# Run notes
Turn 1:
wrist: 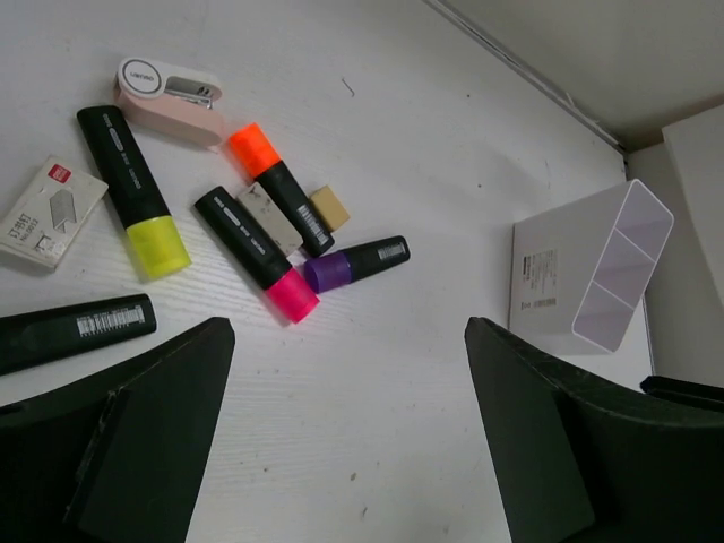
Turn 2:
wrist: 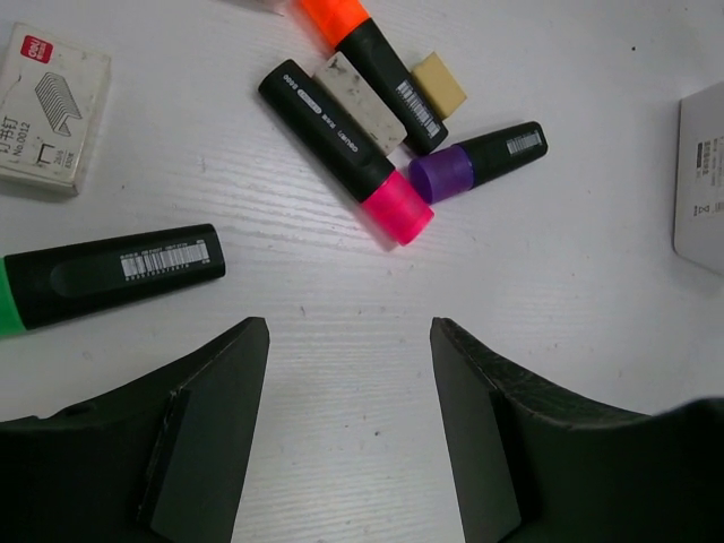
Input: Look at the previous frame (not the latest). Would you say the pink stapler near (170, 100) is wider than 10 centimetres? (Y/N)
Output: N.
